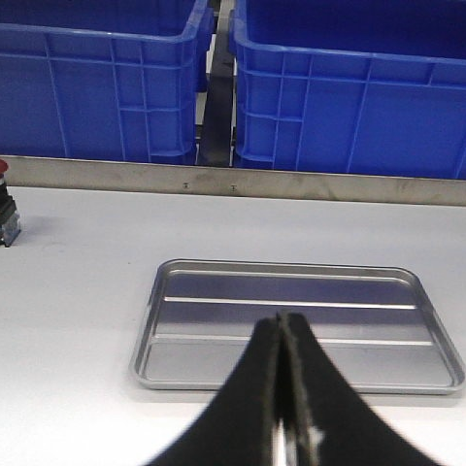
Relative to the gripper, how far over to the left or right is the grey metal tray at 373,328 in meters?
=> right 0.08
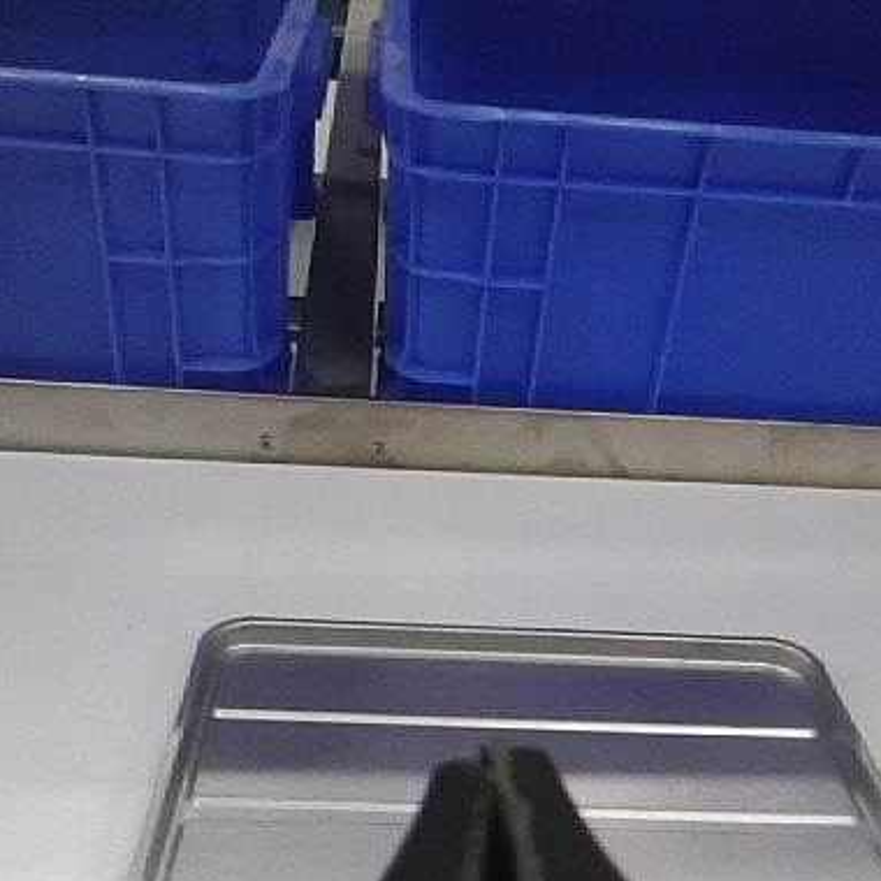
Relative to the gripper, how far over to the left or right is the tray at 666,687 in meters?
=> right 0.07
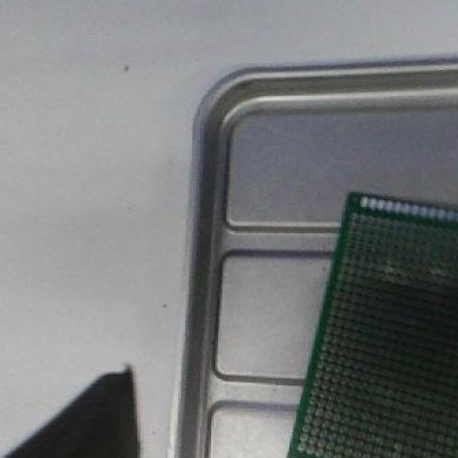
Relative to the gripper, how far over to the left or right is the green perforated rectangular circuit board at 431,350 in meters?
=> right 0.04
